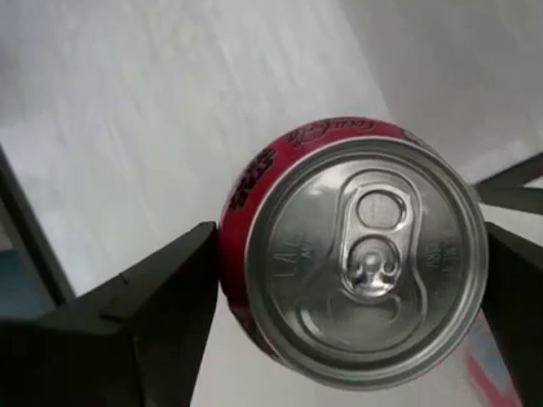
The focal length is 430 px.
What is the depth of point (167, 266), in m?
0.078
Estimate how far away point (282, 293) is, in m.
0.091
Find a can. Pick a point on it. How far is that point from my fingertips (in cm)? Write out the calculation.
Where the fingertips would meet: at (356, 248), depth ≈ 10.9 cm
Can: at (353, 231), depth ≈ 9.1 cm
Ahead = object depth − fingertip depth = 9.1 − 10.9 = -1.8 cm
Right of the fingertips ≈ -0.2 cm
Down from the fingertips ≈ -0.7 cm
Total distance = √(ahead² + right² + down²) = √((-1.8)² + (-0.2)² + (-0.7)²) = 1.9 cm
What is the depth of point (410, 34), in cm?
21.2
